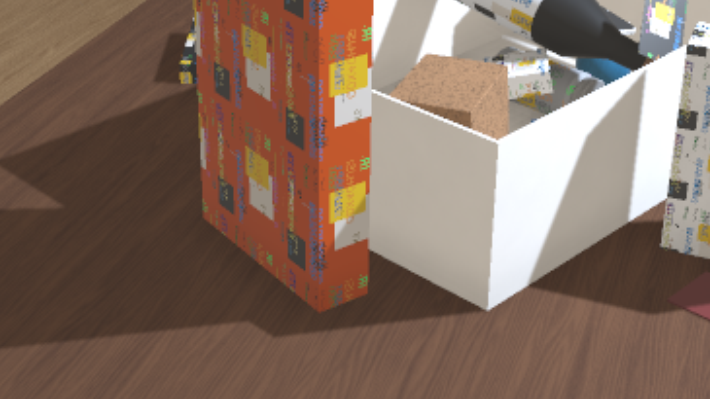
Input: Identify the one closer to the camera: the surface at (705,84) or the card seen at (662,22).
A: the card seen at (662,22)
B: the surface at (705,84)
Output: B: the surface at (705,84)
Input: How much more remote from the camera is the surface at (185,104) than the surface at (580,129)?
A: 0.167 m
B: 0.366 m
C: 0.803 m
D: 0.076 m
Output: B: 0.366 m
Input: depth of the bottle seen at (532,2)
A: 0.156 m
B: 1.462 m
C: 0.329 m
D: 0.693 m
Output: B: 1.462 m
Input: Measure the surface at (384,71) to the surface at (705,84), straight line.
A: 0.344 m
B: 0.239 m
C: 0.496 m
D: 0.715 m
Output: C: 0.496 m
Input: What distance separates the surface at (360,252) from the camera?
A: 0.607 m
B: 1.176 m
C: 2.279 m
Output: B: 1.176 m
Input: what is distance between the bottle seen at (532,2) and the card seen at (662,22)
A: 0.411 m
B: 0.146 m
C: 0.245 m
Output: B: 0.146 m
